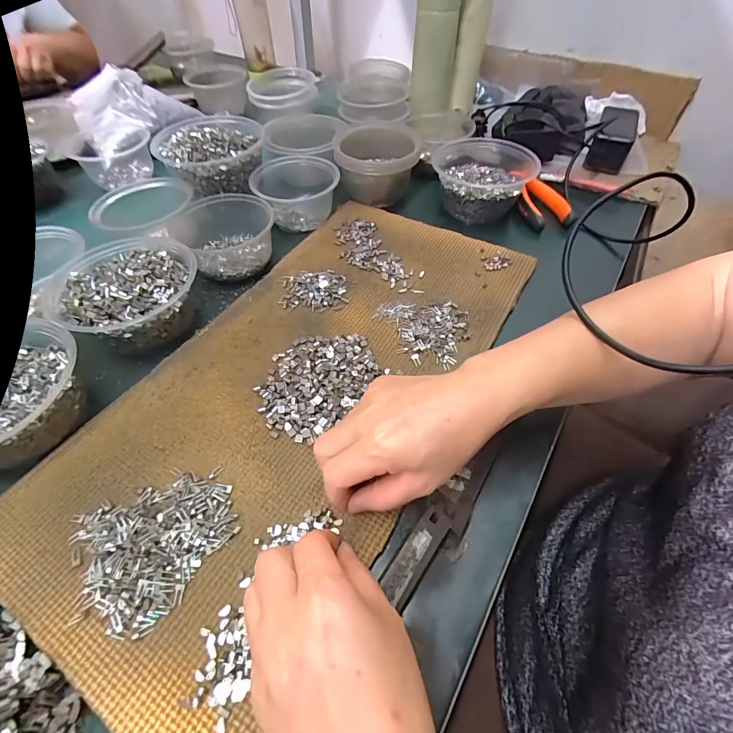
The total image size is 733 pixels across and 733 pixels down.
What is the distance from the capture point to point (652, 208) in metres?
0.52

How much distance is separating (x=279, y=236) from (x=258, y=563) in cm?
41.2

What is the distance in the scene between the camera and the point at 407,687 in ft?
0.55

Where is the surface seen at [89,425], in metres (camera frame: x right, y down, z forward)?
(-0.237, 0.051, 0.321)

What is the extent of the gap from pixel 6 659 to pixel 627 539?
38.7cm

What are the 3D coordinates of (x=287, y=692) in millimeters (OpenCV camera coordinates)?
(-35, 145, 167)

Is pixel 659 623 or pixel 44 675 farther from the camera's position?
pixel 44 675

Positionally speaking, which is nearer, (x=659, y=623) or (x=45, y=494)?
(x=659, y=623)

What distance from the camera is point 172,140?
487 millimetres

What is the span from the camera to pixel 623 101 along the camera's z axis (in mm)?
605

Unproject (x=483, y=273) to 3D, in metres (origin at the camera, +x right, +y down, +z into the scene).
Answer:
(0.135, -0.107, 0.432)

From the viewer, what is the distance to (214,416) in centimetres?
32.7

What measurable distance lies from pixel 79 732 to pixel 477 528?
0.860ft

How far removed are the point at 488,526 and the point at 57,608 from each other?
11.47 inches

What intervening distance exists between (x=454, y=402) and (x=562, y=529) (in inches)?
8.18

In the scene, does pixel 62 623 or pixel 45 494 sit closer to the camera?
pixel 62 623

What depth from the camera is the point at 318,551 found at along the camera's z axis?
20.8cm

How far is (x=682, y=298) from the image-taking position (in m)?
0.27

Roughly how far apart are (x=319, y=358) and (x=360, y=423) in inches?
4.86

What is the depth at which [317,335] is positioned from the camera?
1.248 ft

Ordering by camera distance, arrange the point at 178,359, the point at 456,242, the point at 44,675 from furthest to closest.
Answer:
the point at 456,242 → the point at 178,359 → the point at 44,675

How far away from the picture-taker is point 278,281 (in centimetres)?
43.5

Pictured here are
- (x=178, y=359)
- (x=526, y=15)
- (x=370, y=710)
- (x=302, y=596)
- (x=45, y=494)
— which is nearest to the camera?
(x=370, y=710)
